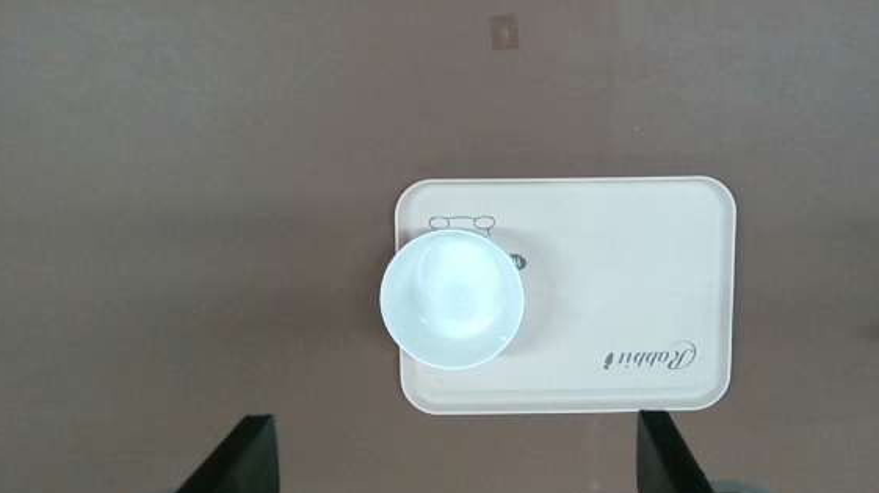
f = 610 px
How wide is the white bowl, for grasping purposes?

I'd estimate 12.0 cm.

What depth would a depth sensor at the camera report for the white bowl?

Maybe 54.3 cm.

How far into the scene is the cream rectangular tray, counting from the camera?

The camera is 55.5 cm from the cream rectangular tray.

